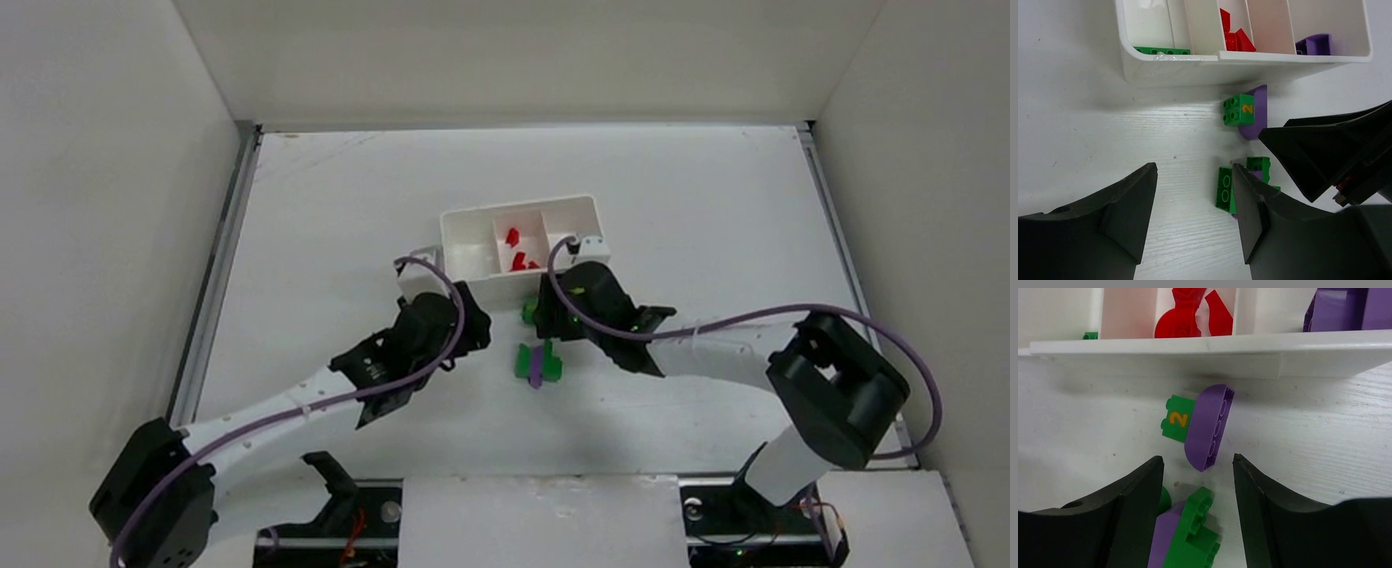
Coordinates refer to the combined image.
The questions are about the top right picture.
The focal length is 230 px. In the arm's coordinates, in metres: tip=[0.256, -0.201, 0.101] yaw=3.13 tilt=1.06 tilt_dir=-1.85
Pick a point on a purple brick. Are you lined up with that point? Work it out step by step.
Purple brick: at (1313, 44)
Where the gripper would land if lowered straight down: (1161, 168)
Error right in the picture: about 0.166 m
Error up in the picture: about 0.145 m
Picture right, in the arm's axes = (cos(yaw), sin(yaw)) = (cos(3.13), sin(3.13)) = (-1.000, 0.012)
Picture up, in the arm's axes = (-sin(yaw), cos(yaw)) = (-0.012, -1.000)
Move = error right * picture right + error up * picture up = 0.166 * (-1.000, 0.012) + 0.145 * (-0.012, -1.000) = (-0.168, -0.143) m
New position = tip + move = (0.256, -0.201) + (-0.168, -0.143) = (0.088, -0.344) m
Distance to move = sqrt((-0.168)^2 + (-0.143)^2) = 0.221 m
Lined up (within 0.02 m)? 0.221 >= 0.02, so no
